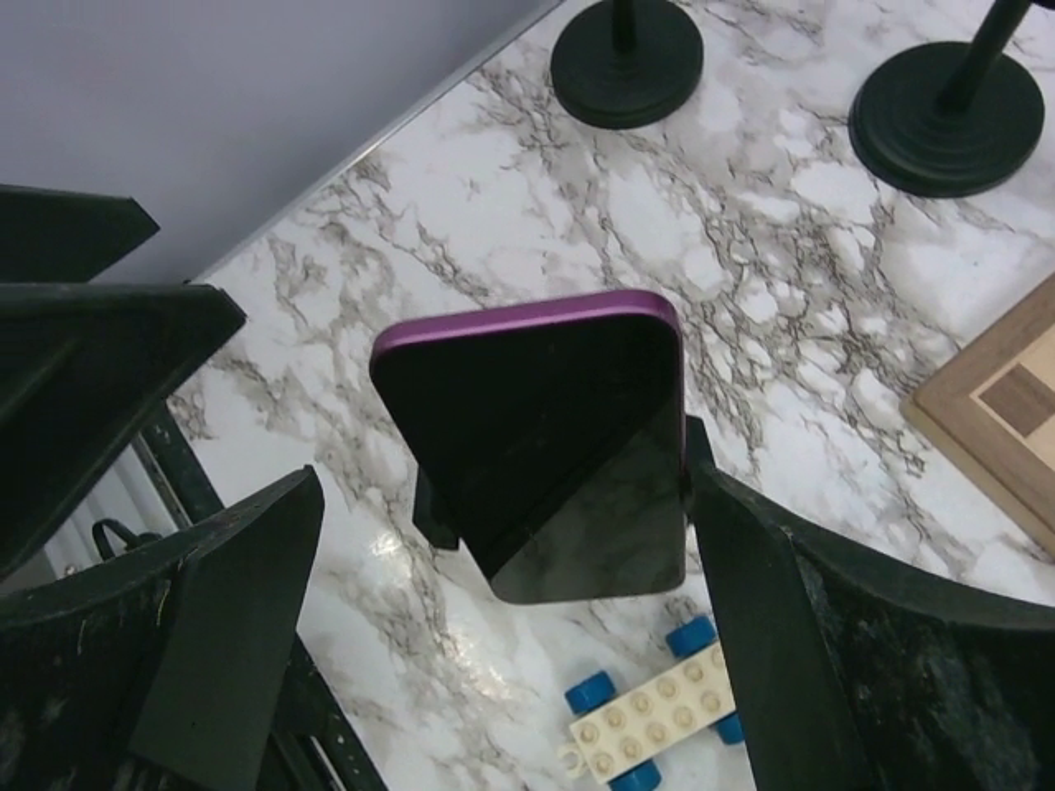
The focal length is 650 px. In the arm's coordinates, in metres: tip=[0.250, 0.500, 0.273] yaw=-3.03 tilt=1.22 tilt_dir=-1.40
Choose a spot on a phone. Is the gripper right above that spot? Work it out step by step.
Phone: at (536, 412)
Where the gripper would land: (529, 507)
Error right in the image ≈ 0.008 m
Error up in the image ≈ 0.016 m
Image right, in the arm's axes = (cos(yaw), sin(yaw)) = (cos(-3.03), sin(-3.03)) = (-0.994, -0.111)
Image up, in the arm's axes = (-sin(yaw), cos(yaw)) = (0.111, -0.994)
Move = error right · image right + error up · image up = 0.008 · (-0.994, -0.111) + 0.016 · (0.111, -0.994) = (-0.006, -0.017) m
Goal = tip + move = (0.250, 0.500) + (-0.006, -0.017) = (0.244, 0.483) m
Distance to move = √((-0.006)² + (-0.017)²) = 0.018 m
Lined up (within 0.02 m)? 0.018 < 0.02, so yes
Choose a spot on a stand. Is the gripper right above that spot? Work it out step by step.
Stand: at (947, 119)
Where the gripper would land: (529, 507)
Error right in the image ≈ 0.238 m
Error up in the image ≈ 0.269 m
Image right, in the arm's axes = (cos(yaw), sin(yaw)) = (cos(-3.03), sin(-3.03)) = (-0.994, -0.111)
Image up, in the arm's axes = (-sin(yaw), cos(yaw)) = (0.111, -0.994)
Move = error right · image right + error up · image up = 0.238 · (-0.994, -0.111) + 0.269 · (0.111, -0.994) = (-0.207, -0.294) m
Goal = tip + move = (0.250, 0.500) + (-0.207, -0.294) = (0.043, 0.206) m
Distance to move = √((-0.207)² + (-0.294)²) = 0.360 m
Lined up (within 0.02 m)? 0.360 ≥ 0.02, so no
